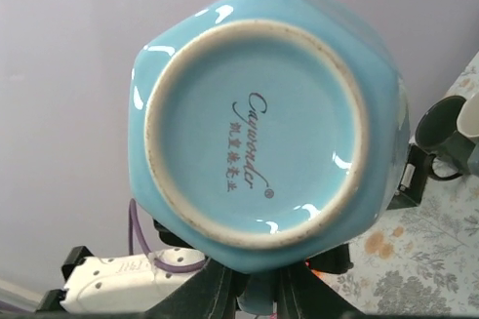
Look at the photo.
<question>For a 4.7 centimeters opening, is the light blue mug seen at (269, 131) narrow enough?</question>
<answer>Nope.</answer>
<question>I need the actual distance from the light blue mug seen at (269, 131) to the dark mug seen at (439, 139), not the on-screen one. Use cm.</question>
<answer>54.6</answer>
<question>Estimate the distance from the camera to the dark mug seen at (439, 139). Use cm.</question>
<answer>56.3</answer>
